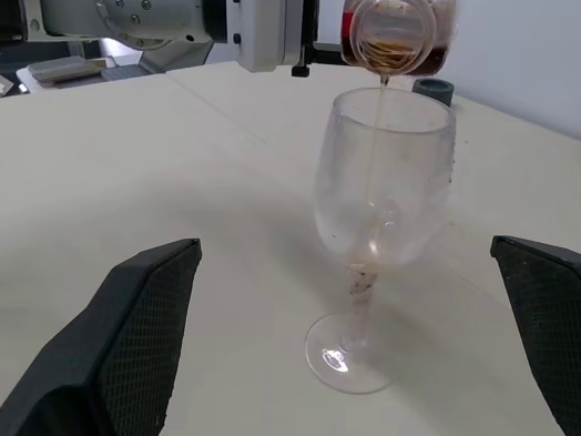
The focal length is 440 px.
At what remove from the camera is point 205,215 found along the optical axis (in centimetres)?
43.3

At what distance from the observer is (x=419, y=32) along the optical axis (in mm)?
214

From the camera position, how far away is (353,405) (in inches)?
10.74

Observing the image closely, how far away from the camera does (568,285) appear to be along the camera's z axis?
0.246ft

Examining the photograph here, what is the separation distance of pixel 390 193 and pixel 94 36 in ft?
0.71

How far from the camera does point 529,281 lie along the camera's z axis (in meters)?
0.09

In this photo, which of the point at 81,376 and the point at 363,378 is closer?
the point at 81,376

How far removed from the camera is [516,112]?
694mm

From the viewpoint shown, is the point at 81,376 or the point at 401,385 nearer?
the point at 81,376

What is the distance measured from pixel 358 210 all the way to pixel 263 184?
0.27 metres

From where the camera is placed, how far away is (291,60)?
249mm

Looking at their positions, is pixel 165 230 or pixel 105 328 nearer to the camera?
pixel 105 328

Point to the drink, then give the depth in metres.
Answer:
(375, 155), 0.202 metres

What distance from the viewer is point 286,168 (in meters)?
0.52

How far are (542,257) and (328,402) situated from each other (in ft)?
0.72

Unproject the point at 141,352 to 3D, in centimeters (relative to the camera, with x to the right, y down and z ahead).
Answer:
(-2.4, 2.1, 7.0)

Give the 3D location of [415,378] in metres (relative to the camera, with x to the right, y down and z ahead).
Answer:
(0.083, 0.107, 0.288)

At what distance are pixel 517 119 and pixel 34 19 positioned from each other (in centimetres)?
66.4
